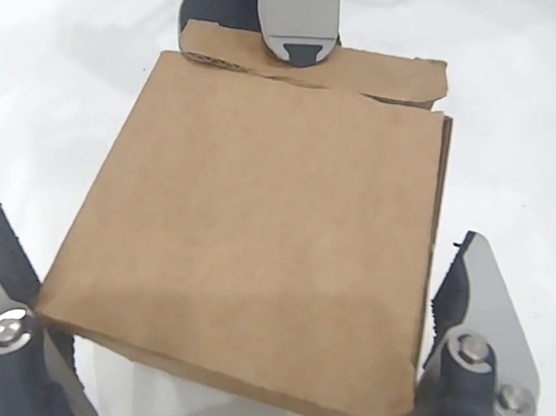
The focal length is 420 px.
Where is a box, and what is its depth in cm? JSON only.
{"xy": [258, 237], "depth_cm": 10.0}
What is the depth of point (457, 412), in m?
0.073
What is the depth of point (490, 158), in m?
0.194
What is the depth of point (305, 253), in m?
0.098
